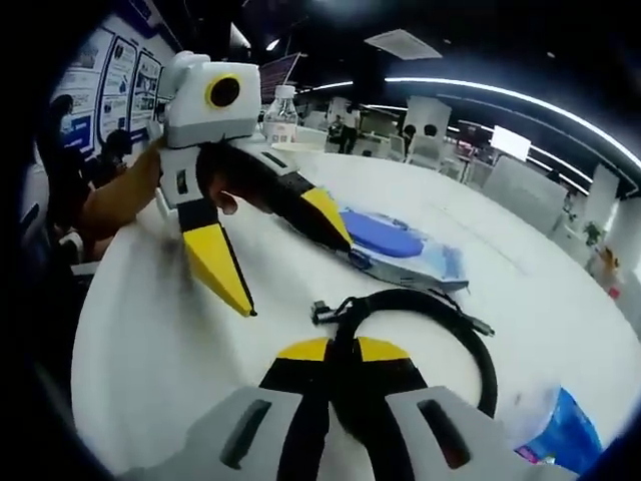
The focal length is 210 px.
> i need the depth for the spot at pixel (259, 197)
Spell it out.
One hundred fifty-three millimetres.
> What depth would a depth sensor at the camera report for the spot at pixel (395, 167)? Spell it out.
Seven hundred seventy-five millimetres.
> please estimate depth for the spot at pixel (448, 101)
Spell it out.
Three thousand five hundred fifty-seven millimetres.
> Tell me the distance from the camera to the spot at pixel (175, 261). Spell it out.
One hundred fifty-nine millimetres.
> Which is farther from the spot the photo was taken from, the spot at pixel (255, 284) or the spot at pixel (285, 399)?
The spot at pixel (255, 284).
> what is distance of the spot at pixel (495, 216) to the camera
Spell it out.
Five hundred twenty-one millimetres.
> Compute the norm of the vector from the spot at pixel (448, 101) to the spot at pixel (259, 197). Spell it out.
Five thousand three hundred one millimetres.
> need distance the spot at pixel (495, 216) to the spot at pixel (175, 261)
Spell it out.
Seven hundred twenty-eight millimetres.
